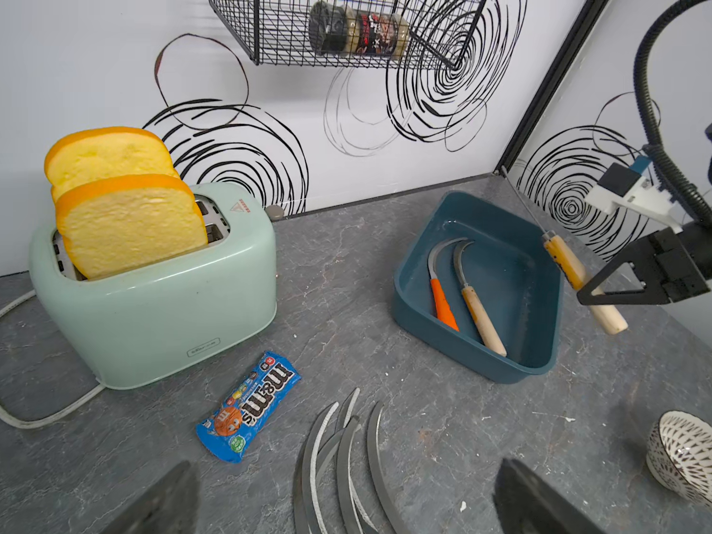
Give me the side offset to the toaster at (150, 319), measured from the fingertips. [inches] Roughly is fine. 8 in left
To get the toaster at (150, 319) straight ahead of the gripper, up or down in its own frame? down
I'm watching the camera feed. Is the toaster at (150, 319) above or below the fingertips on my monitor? above
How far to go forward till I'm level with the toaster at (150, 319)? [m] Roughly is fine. ~0.21 m
